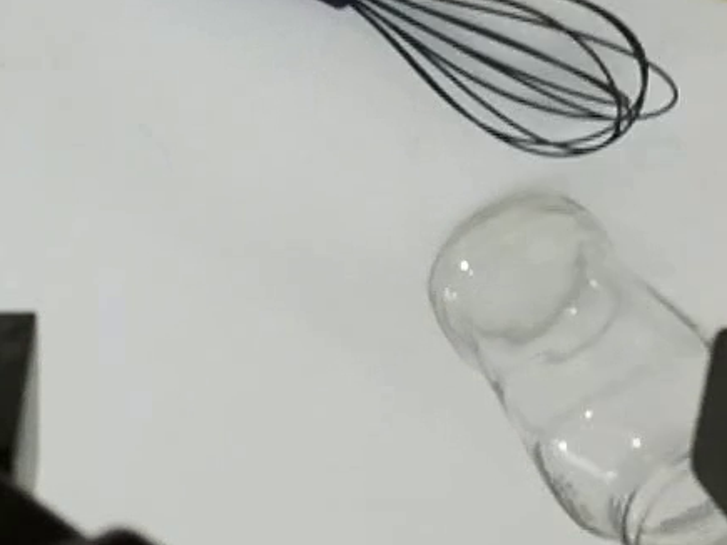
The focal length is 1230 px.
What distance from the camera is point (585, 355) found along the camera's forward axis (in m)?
0.484

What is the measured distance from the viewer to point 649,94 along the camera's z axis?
0.562m

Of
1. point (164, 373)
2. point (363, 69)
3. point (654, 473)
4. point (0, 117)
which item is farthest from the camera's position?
point (164, 373)

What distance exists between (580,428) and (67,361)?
0.226m

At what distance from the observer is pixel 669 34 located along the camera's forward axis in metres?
0.549

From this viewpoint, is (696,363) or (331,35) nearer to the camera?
(696,363)

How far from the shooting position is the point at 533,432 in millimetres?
480

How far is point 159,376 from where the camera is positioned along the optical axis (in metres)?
0.566

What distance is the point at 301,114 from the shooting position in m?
0.517

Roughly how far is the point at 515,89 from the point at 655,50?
64mm

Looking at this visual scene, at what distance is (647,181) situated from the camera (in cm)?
58.8

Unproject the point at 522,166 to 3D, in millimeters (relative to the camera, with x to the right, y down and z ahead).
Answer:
(69, -48, 563)

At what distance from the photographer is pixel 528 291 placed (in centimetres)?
59.1

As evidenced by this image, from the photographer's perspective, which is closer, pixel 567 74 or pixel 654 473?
pixel 654 473

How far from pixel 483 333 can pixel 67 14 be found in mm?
238

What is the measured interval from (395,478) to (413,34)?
241mm

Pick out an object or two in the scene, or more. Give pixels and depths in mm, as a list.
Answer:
- bottle (552, 353): 505 mm

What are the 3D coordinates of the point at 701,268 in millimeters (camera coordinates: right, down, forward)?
(158, -3, 624)
